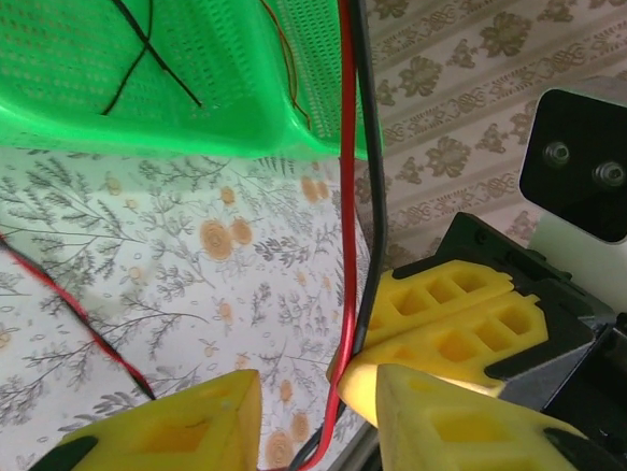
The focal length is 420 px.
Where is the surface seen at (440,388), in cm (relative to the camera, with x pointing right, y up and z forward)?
(2.4, -2.9, 7.8)

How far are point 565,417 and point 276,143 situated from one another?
26.7 centimetres

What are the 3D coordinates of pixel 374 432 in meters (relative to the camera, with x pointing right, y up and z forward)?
(0.073, -0.233, 0.494)

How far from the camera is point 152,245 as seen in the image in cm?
32.6

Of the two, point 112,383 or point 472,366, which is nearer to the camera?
point 472,366

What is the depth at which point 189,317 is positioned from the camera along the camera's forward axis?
1.107ft

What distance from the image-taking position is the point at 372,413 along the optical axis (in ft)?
0.372

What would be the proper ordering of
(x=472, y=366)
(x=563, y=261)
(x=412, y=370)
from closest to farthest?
(x=412, y=370) → (x=472, y=366) → (x=563, y=261)

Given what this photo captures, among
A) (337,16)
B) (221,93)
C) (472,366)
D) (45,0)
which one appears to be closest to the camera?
(472,366)

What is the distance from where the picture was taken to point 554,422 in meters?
0.066

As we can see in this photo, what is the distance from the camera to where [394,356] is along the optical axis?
111mm

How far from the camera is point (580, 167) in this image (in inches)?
5.15

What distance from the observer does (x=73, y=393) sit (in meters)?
0.246

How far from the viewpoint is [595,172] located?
0.127 meters

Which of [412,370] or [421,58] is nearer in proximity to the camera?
[412,370]

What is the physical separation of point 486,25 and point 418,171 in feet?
0.785

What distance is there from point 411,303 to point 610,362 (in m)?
0.071

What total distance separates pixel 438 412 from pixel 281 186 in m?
0.460

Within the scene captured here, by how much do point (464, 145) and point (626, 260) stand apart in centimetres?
55.9

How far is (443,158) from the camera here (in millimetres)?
677

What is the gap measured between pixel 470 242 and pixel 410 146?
55.8 centimetres

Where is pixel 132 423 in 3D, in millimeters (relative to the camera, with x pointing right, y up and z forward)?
(-30, -31, 68)
